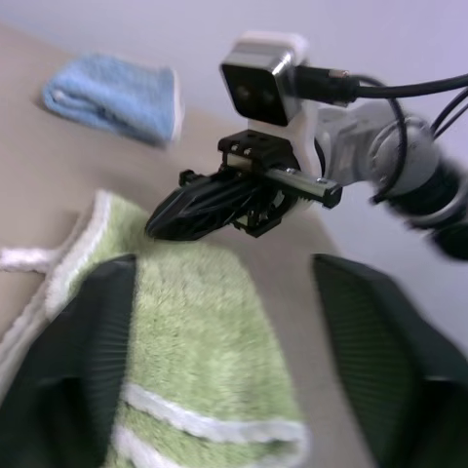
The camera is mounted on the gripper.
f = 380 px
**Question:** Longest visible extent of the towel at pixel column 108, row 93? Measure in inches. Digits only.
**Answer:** 5.7

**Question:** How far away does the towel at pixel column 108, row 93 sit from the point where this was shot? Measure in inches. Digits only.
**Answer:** 15.1

